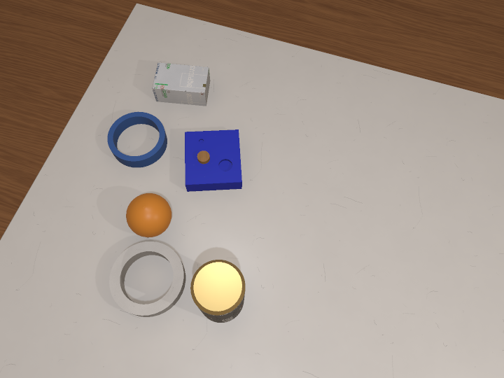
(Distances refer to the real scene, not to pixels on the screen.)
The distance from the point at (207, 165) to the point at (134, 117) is 6.3 in.
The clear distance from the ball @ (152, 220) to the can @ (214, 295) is 3.8 in.
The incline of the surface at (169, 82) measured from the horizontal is 0°.
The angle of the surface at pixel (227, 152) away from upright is 90°.
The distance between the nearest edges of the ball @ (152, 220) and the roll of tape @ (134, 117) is 2.6 in.
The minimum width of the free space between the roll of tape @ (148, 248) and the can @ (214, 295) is 1.0 in.
